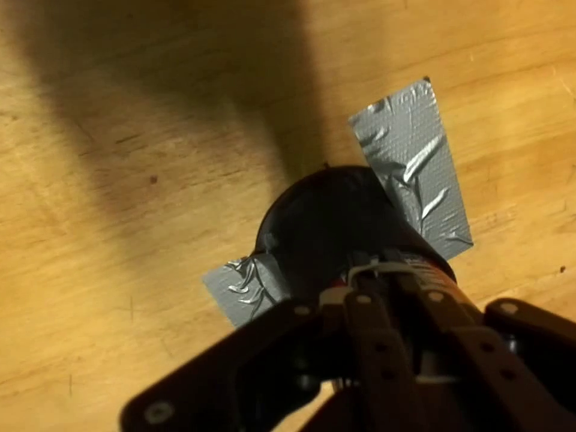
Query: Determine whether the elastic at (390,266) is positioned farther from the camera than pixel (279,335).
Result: Yes
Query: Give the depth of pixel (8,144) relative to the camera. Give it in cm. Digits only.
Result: 20.5
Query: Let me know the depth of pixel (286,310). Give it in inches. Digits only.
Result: 4.7
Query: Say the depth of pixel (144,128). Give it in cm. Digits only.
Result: 21.4
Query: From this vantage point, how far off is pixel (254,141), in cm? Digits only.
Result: 23.0
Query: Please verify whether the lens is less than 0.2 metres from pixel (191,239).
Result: No
